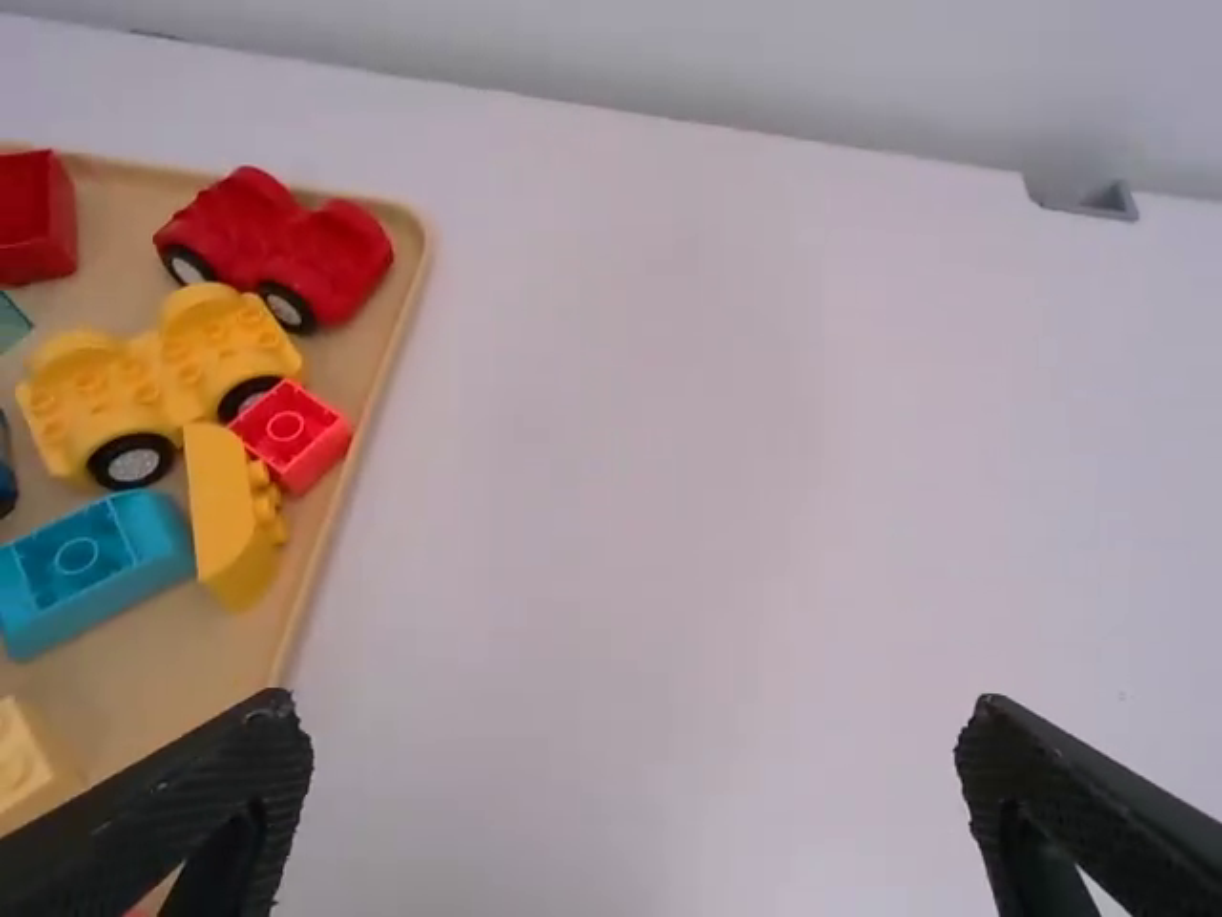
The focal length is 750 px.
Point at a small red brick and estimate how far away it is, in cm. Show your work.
Position in the image: (289, 436)
Edges: (259, 397), (330, 469)
Apparent span = sqrt((330 - 259)^2 + (469 - 397)^2) = 101 px
True span ≈ 3.8 cm
Depth = focal length * true span / apparent span = 750 * 3.8 / 101 = 28.2 cm
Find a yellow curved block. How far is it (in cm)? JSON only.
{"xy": [231, 512], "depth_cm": 25.2}
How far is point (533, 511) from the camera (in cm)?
30.2
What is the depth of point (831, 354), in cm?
36.1
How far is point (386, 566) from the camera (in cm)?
28.3
